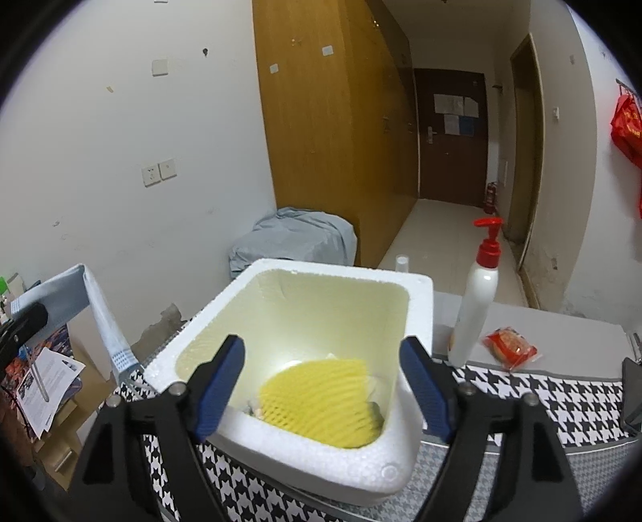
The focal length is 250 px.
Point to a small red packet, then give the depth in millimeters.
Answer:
(510, 347), 262 millimeters

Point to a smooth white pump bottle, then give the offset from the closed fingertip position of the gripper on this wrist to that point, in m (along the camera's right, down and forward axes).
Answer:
[476, 293], offset (0.166, -0.014, 0.100)

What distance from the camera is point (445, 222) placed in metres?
2.63

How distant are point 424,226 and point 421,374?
2781 mm

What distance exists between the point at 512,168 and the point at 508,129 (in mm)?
550

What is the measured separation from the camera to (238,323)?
8.07 inches

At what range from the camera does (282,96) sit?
1.16m

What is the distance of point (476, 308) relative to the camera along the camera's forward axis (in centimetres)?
23.3

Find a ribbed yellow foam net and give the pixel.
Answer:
[321,402]

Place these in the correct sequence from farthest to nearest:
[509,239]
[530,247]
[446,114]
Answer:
[446,114], [509,239], [530,247]

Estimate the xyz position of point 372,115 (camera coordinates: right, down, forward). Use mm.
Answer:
(321, -1008, 1314)

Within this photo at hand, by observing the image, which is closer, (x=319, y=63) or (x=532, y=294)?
(x=319, y=63)

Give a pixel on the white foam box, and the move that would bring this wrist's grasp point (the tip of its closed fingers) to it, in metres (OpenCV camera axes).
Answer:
(281, 450), offset (-0.020, 0.046, -0.038)

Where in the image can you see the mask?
(100, 309)

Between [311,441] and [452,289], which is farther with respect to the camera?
[452,289]

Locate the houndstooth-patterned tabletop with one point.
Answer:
(562, 410)

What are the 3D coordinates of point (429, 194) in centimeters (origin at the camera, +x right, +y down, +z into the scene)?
(163.9, -118.8, 334.3)

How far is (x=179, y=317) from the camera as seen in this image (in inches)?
42.24

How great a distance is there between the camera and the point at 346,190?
1323 millimetres

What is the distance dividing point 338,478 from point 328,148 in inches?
54.72

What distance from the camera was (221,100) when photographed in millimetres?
992

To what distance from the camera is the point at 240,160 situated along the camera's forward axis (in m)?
1.23

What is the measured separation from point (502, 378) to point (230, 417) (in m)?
0.33
